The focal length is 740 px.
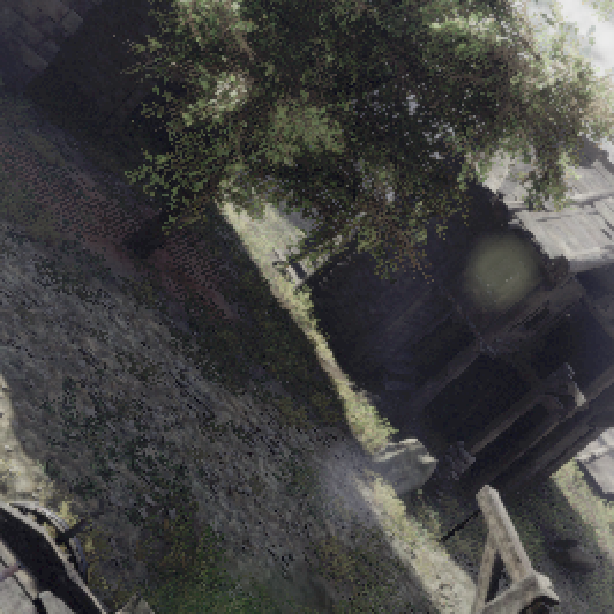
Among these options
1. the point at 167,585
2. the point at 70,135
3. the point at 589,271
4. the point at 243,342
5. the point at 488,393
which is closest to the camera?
the point at 167,585

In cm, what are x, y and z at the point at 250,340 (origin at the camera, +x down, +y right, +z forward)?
(85, -117, 1789)

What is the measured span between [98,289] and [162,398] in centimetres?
253

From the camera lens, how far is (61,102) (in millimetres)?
19633

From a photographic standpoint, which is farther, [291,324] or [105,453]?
[291,324]

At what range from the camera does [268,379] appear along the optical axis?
17.1 m

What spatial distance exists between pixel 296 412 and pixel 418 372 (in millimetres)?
9316

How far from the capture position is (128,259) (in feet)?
53.6

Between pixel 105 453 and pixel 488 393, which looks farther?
pixel 488 393

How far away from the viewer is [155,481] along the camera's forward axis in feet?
37.0

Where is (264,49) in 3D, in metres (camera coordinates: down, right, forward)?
(-3.50, -0.47, 10.76)

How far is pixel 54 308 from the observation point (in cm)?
1282

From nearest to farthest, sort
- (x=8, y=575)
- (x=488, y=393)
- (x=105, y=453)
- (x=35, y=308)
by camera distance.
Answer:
1. (x=8, y=575)
2. (x=105, y=453)
3. (x=35, y=308)
4. (x=488, y=393)

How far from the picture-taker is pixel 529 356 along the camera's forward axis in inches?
896

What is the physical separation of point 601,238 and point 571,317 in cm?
275

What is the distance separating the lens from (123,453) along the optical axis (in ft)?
37.1

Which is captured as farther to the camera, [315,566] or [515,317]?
[515,317]

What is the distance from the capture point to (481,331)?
19.8 m

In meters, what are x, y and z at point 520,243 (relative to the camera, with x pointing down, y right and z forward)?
(-1.71, 5.95, 19.73)

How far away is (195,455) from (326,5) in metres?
7.36

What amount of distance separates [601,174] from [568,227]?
411cm

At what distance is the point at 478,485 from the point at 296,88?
579 inches

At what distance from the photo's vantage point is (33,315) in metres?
12.1
